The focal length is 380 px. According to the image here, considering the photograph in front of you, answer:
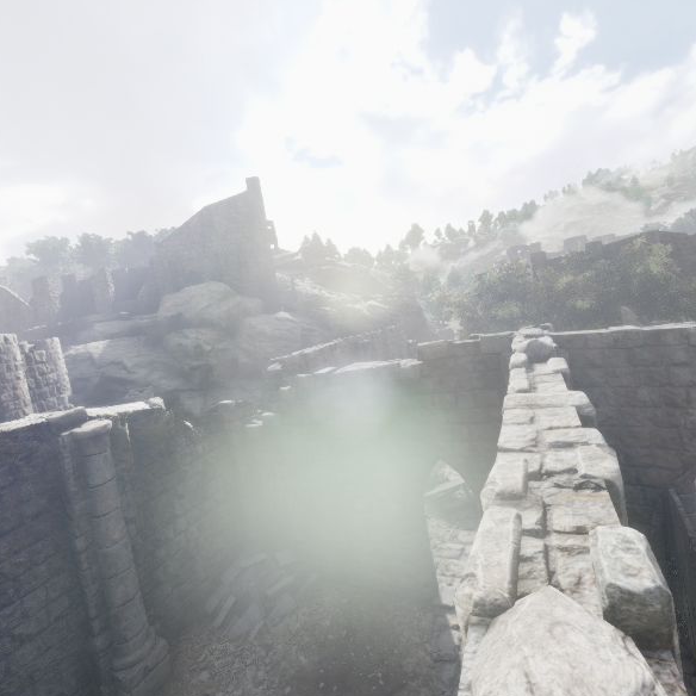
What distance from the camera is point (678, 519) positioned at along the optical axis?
712 cm

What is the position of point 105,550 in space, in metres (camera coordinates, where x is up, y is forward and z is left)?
(-4.34, 8.39, 5.22)

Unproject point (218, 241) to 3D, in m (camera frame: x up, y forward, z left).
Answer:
(10.17, 36.23, 12.29)

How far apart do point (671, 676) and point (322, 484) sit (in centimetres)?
1094

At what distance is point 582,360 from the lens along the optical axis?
26.1 feet

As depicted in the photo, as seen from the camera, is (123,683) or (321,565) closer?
(123,683)

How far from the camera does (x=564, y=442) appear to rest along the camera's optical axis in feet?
9.07

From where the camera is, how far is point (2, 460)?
7.33 metres

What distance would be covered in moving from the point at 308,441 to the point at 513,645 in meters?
10.7

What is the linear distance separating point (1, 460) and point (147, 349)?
23154 millimetres

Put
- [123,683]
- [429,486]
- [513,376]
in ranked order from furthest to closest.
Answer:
[429,486], [123,683], [513,376]

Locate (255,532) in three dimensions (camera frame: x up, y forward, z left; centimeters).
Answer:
(-597, 1258, 300)

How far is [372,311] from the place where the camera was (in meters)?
37.8

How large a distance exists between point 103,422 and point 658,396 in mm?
11684

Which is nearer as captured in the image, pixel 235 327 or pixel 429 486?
pixel 429 486

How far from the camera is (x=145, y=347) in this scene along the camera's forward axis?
29.1 metres

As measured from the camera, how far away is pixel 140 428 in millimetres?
9892

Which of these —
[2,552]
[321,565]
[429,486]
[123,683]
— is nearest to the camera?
[2,552]

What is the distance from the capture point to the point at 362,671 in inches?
337

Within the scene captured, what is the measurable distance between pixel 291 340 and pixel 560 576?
2979 cm

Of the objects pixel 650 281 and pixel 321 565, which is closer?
pixel 321 565

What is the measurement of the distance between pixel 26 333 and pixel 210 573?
29793mm

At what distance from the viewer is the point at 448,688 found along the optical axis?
26.6 feet
